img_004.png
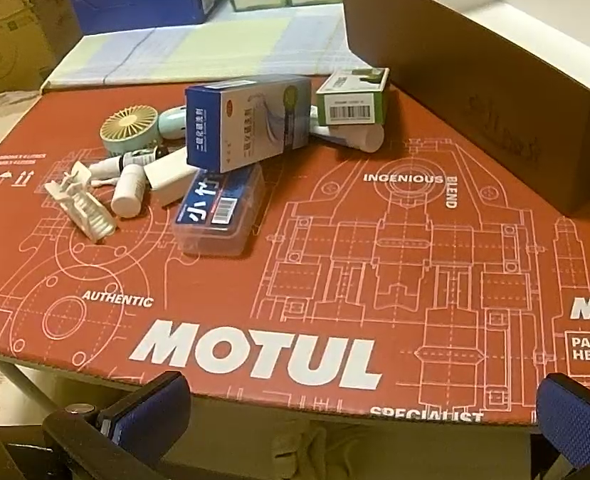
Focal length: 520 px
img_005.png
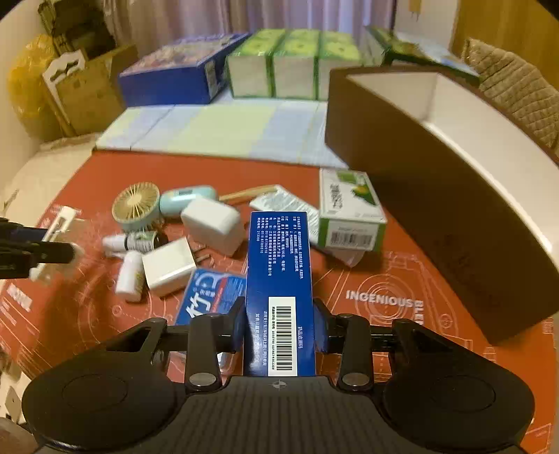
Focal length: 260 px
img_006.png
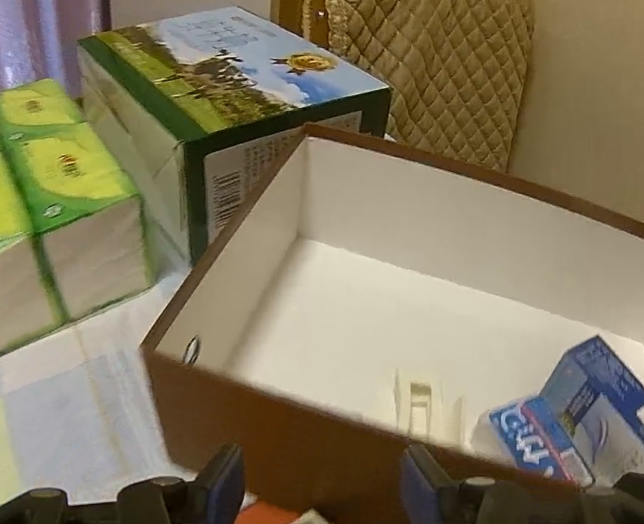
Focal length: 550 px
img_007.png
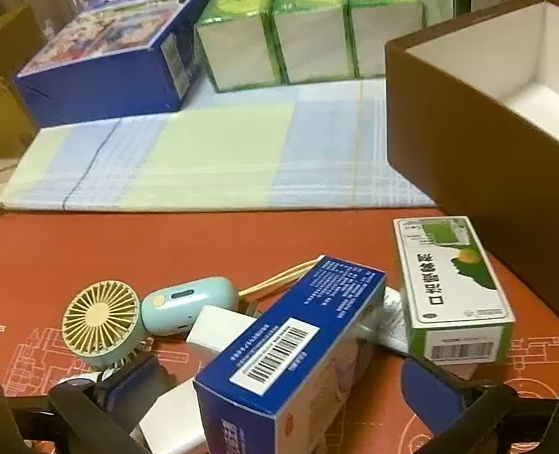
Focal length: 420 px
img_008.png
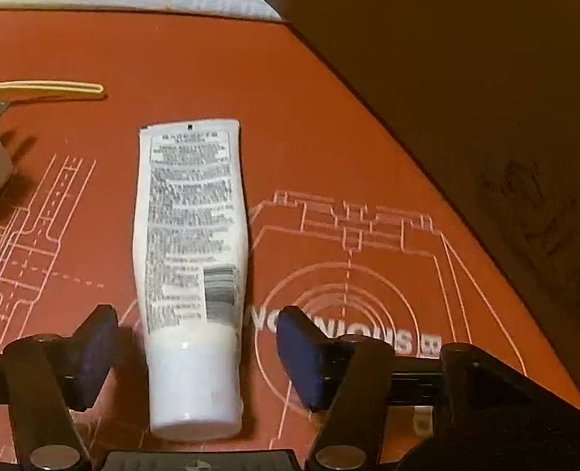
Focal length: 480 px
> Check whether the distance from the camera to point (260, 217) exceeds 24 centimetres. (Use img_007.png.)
Yes
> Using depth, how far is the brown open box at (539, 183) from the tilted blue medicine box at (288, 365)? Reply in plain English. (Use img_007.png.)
The actual distance between the brown open box at (539, 183) and the tilted blue medicine box at (288, 365) is close to 17.3 centimetres.
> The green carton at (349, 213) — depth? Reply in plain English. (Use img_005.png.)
The camera's distance to the green carton at (349, 213) comes out to 20.3 centimetres.
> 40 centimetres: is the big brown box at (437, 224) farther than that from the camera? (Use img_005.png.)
No
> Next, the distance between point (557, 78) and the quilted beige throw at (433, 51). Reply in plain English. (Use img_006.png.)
The segment joining point (557, 78) and the quilted beige throw at (433, 51) has a length of 29.8 centimetres.
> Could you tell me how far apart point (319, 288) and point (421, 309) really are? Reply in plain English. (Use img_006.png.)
Between point (319, 288) and point (421, 309), the distance is 8.4 centimetres.
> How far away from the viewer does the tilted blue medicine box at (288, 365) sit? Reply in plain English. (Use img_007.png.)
Relative to the camera, the tilted blue medicine box at (288, 365) sits at a depth of 16.3 centimetres.
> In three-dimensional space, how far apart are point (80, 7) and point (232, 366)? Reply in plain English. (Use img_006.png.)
Taking depth into account, point (80, 7) and point (232, 366) are 119.4 centimetres apart.
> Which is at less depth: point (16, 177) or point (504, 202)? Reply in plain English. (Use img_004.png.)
Looking at point (16, 177) and point (504, 202), the camera sits closer to point (504, 202).
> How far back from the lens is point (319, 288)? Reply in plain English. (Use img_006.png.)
The z-distance from the camera to point (319, 288) is 44.6 centimetres.
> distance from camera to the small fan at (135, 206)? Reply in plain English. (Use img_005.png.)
From where the picture was taken, the small fan at (135, 206) is about 25.9 centimetres away.
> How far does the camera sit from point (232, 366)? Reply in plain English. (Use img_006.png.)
In camera coordinates, point (232, 366) has a depth of 37.9 centimetres.
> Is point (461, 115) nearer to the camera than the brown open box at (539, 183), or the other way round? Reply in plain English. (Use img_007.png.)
Out of the brown open box at (539, 183) and point (461, 115), closest to the camera is the brown open box at (539, 183).
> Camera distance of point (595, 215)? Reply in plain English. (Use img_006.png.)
From where the picture was taken, point (595, 215) is about 38.1 centimetres away.
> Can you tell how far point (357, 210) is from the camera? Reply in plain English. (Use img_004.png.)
Point (357, 210) is at a depth of 41.8 centimetres.
